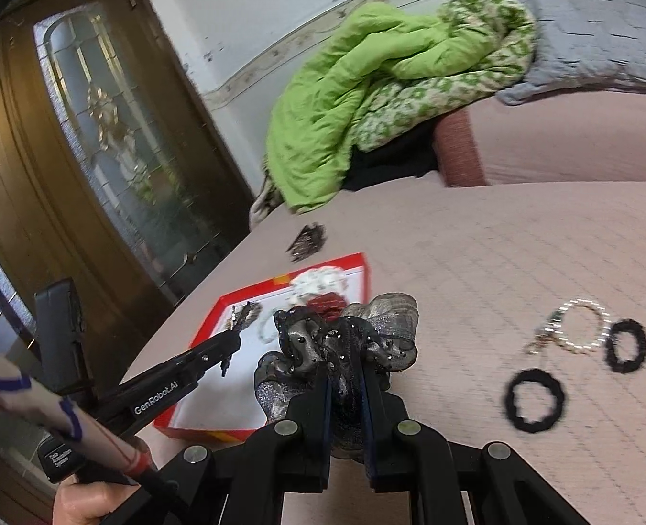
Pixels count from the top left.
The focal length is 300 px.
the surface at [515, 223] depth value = 37 centimetres
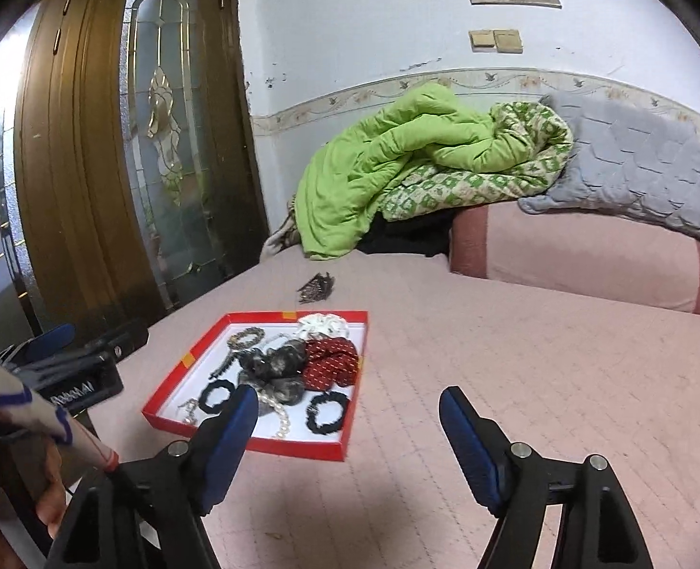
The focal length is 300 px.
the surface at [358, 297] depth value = 59 centimetres
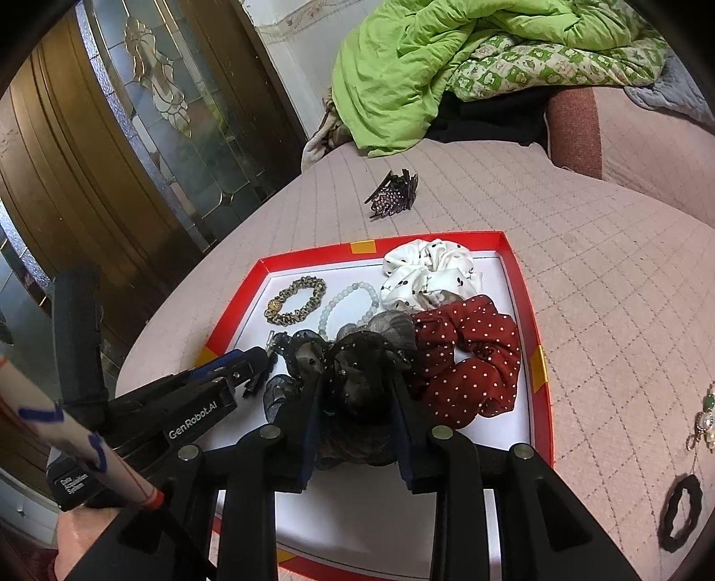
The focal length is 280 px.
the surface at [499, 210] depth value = 28 centimetres
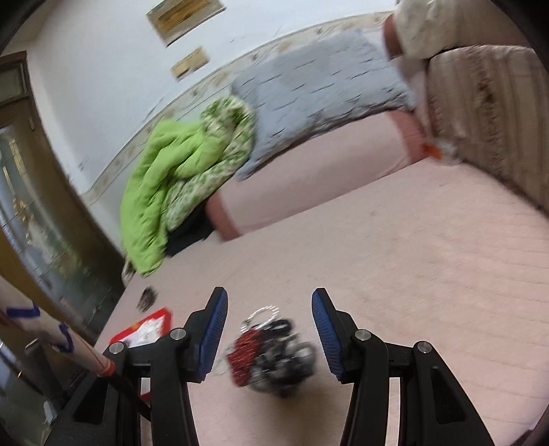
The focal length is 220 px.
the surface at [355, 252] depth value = 41 centimetres
